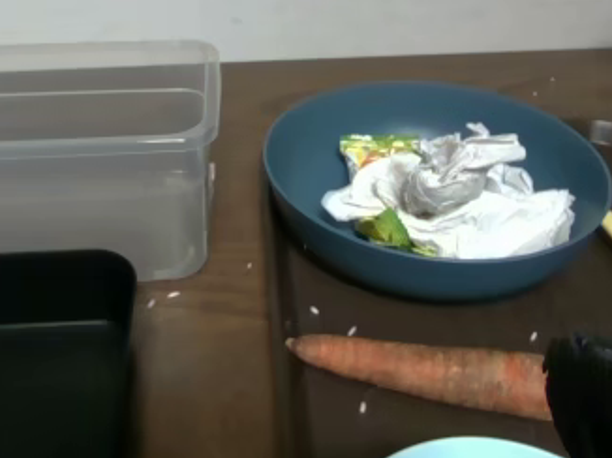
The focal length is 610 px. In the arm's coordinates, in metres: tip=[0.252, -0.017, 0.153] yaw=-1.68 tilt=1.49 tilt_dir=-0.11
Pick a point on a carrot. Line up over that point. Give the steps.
Carrot: at (427, 370)
Spot straight below the gripper: below the picture
Offset right in the picture ≈ 0.075 m
Offset up in the picture ≈ 0.116 m
Picture right, in the arm's axes = (cos(yaw), sin(yaw)) = (cos(-1.68), sin(-1.68)) = (-0.109, -0.994)
Picture up, in the arm's axes = (-sin(yaw), cos(yaw)) = (0.994, -0.109)
Move = offset right × picture right + offset up × picture up = 0.075 × (-0.109, -0.994) + 0.116 × (0.994, -0.109) = (0.107, -0.087) m
Goal = tip + move = (0.252, -0.017) + (0.107, -0.087) = (0.359, -0.104) m
Distance to move = √(0.107² + (-0.087)²) = 0.138 m
Already lined up (within 0.02 m)? 0.138 ≥ 0.02, so no
